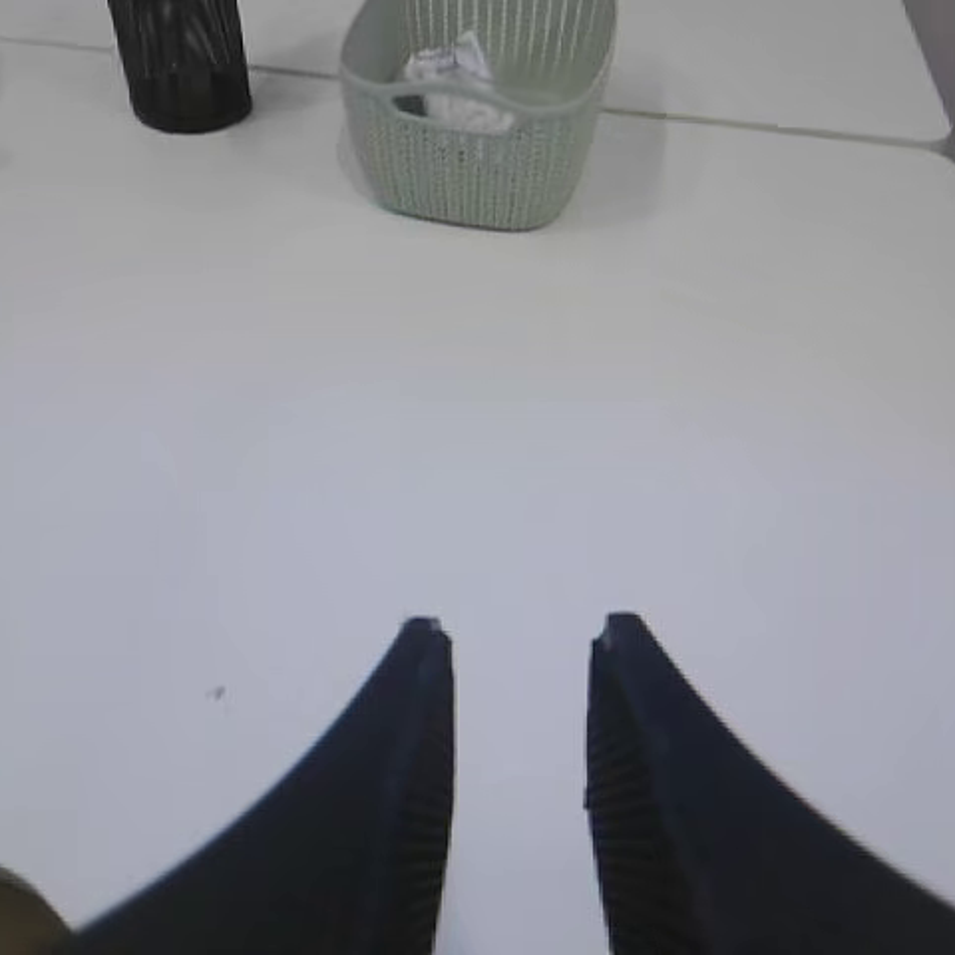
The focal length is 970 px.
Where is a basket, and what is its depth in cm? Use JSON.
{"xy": [512, 180], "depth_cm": 57.6}
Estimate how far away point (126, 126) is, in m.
0.662
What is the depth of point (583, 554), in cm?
44.1
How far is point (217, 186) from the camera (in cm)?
62.2
